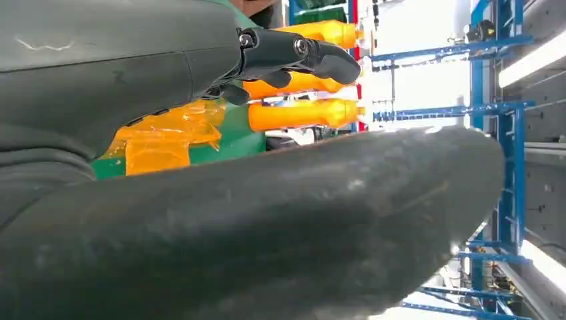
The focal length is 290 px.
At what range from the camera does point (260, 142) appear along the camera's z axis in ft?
2.316

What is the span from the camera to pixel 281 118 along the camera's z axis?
0.612 metres

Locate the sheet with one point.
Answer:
(167, 137)

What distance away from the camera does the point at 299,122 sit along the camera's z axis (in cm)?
60.5
